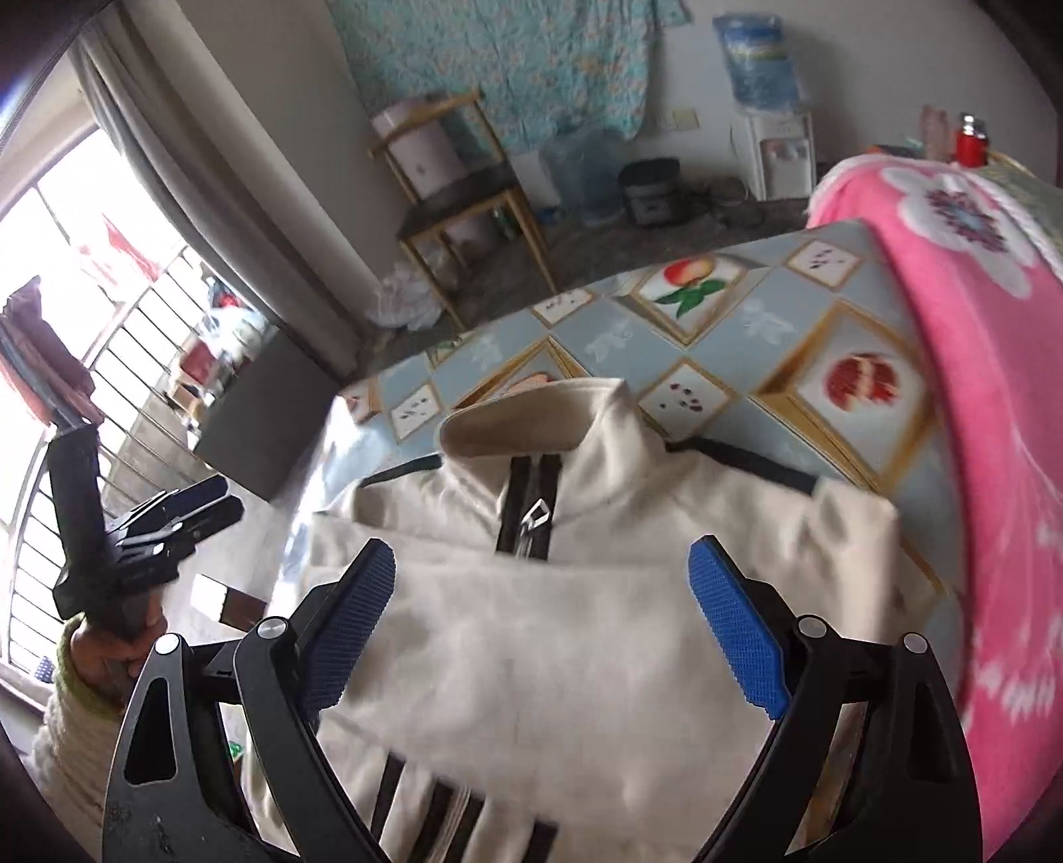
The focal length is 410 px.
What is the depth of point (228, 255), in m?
1.087
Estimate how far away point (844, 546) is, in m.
0.166
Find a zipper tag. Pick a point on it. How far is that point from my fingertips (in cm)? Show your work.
Where the fingertips would meet: at (545, 550), depth ≈ 12.9 cm
Zipper tag: at (537, 516), depth ≈ 26.8 cm
Forward = object depth - fingertip depth = 26.8 - 12.9 = 13.9 cm
Right of the fingertips ≈ -0.5 cm
Down from the fingertips ≈ 1.6 cm
Distance = sqrt(forward^2 + right^2 + down^2) = sqrt(13.9^2 + (-0.5)^2 + 1.6^2) = 14.0 cm
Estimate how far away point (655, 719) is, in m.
0.162
